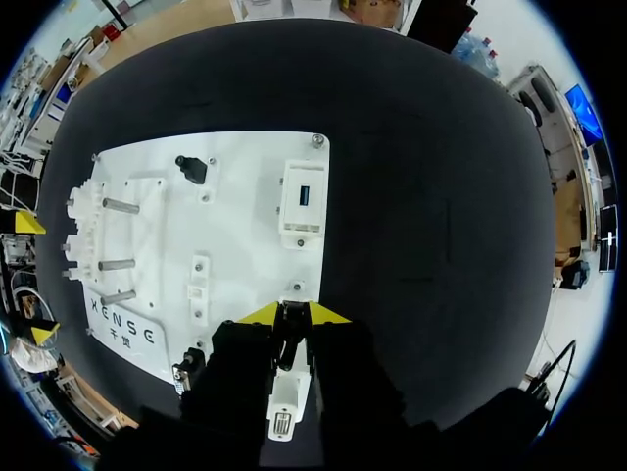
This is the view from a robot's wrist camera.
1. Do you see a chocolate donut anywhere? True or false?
False
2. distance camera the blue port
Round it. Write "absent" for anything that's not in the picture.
Roughly 5 inches
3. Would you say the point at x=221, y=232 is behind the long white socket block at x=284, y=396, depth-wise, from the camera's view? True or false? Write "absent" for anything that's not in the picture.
True
